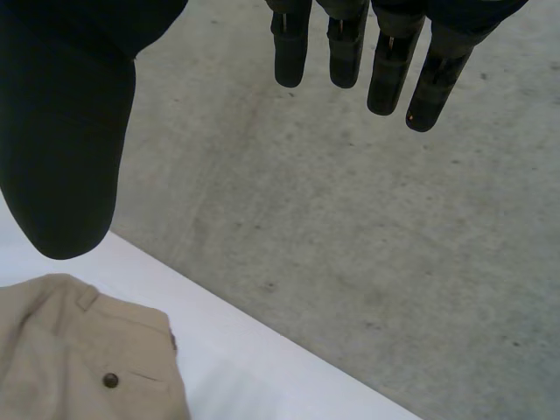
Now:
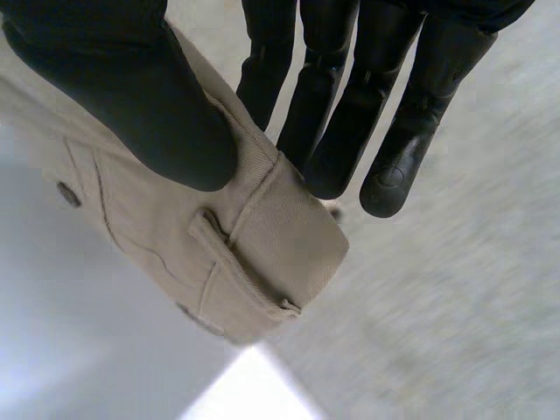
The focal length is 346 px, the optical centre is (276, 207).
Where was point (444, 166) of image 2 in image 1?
[356, 137]
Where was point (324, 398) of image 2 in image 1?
[324, 347]
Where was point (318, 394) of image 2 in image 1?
[319, 345]
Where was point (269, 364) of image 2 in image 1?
[273, 337]
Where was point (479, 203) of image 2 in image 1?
[389, 157]
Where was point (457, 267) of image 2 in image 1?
[389, 211]
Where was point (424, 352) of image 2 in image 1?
[387, 283]
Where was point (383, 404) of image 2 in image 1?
[370, 334]
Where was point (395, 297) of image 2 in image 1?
[352, 249]
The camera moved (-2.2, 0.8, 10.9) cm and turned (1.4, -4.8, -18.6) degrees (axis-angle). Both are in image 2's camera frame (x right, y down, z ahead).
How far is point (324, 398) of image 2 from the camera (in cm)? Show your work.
Same point in image 1: (324, 347)
Lens distortion: small
With the camera's turn undone = (324, 347) rotated by (-1.4, 4.8, 18.6) degrees = (304, 371)
Parallax in y = 371 - 398 = -27 px
Pixels from centre = 371 - 207 = 164 px
Depth = (focal length · move down - pixels from centre · move ahead) / parallax = (346 · 0.8 - 164 · 10.9) / (-27) = (276.8 - 1787.6) / (-27) = -1510.8 / (-27) = 56.0 cm
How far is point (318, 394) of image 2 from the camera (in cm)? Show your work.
Same point in image 1: (319, 345)
Lens distortion: small
With the camera's turn undone = (319, 345) rotated by (-1.4, 4.8, 18.6) degrees = (300, 367)
Parallax in y = 367 - 394 = -27 px
Pixels from centre = 367 - 207 = 160 px
Depth = (focal length · move down - pixels from centre · move ahead) / parallax = (346 · 0.8 - 160 · 10.9) / (-27) = (276.8 - 1744) / (-27) = -1467.2 / (-27) = 54.3 cm
